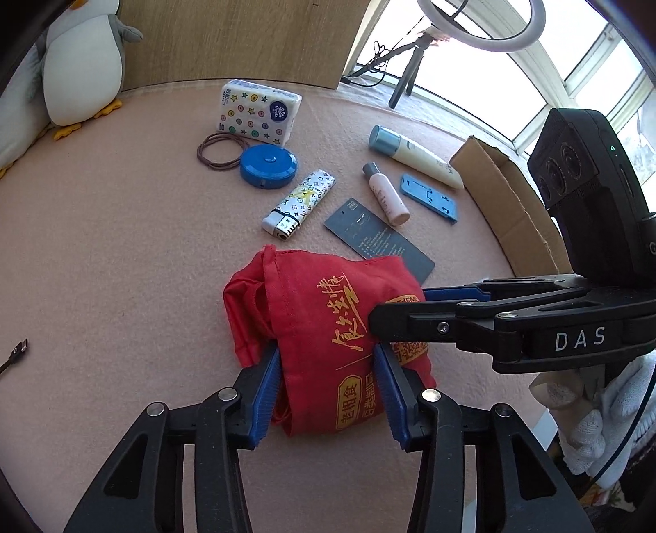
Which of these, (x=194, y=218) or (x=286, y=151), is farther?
(x=286, y=151)

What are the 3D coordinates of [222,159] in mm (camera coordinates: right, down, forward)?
(-95, -107, 192)

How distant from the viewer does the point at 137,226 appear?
0.140 meters

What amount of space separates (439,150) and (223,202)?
0.364 metres

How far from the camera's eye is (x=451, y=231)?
0.255 meters

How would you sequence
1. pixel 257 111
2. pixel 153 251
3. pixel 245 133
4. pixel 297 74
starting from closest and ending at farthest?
1. pixel 153 251
2. pixel 257 111
3. pixel 245 133
4. pixel 297 74

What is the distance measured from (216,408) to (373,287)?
91mm

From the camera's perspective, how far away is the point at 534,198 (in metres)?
0.336

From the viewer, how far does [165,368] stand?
0.114 metres

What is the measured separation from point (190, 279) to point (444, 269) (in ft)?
0.700

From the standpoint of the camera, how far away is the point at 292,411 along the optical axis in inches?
4.01

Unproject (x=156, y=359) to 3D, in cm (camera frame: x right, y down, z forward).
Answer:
(-9.8, 4.5, 11.3)

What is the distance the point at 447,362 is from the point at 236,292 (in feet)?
0.538

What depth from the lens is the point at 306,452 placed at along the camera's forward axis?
0.392 ft

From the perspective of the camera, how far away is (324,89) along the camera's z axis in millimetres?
336

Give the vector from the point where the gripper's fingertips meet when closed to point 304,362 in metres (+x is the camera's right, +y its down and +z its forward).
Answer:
(-0.011, 0.001, -0.026)

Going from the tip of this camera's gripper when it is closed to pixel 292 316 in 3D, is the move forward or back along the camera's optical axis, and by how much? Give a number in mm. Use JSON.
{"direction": "back", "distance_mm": 23}

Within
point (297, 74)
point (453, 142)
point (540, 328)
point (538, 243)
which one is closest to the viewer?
point (540, 328)

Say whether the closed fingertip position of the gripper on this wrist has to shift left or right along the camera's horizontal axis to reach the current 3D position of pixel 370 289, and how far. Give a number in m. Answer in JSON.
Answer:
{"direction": "right", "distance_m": 0.021}

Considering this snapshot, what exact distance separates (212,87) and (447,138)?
1.422 ft

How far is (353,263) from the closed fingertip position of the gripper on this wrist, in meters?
0.045

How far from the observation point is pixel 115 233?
131mm

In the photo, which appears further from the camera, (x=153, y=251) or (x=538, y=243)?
(x=538, y=243)

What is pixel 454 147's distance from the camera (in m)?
0.403

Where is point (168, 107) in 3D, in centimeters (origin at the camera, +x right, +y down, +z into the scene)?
(-19.3, -20.8, 20.4)

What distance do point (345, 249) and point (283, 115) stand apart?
135 mm

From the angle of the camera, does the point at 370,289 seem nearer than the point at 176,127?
Yes
